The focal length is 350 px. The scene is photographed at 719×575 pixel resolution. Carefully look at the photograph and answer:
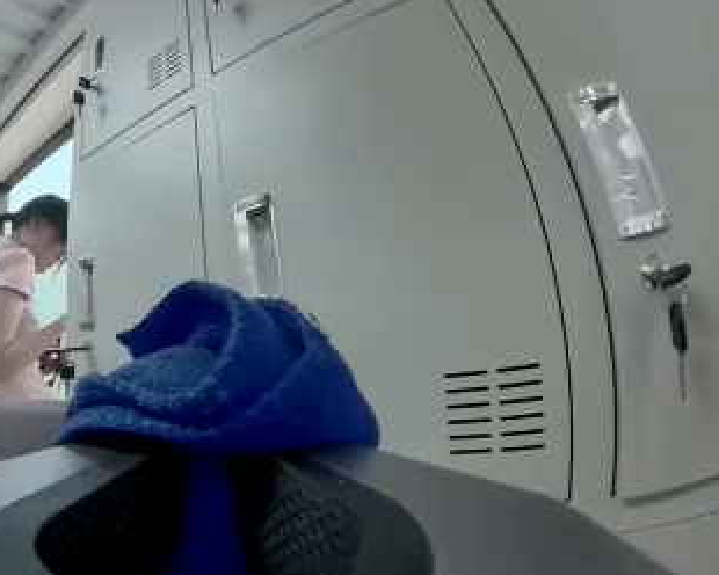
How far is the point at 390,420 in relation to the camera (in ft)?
0.909

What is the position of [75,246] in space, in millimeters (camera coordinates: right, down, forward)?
(-417, -54, 404)

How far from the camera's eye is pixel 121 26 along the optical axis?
41.1 centimetres

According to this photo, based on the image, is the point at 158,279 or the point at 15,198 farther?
the point at 15,198

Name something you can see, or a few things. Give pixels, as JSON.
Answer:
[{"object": "cloth", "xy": [223, 367]}]

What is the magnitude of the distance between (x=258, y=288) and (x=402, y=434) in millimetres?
170

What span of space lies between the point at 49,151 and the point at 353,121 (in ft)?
8.938

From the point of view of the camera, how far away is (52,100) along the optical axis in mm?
1357

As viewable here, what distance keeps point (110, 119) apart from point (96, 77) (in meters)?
0.134

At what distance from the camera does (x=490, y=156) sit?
0.267m

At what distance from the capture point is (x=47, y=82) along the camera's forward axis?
124.3cm

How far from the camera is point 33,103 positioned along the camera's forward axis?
1296 millimetres

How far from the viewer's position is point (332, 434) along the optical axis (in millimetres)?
96

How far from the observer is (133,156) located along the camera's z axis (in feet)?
1.232

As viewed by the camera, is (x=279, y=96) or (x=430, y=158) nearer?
(x=430, y=158)

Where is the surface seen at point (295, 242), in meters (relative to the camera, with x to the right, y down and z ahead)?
(-0.054, -0.039, 0.306)

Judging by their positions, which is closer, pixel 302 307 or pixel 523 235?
pixel 523 235

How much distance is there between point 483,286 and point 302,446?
0.681ft
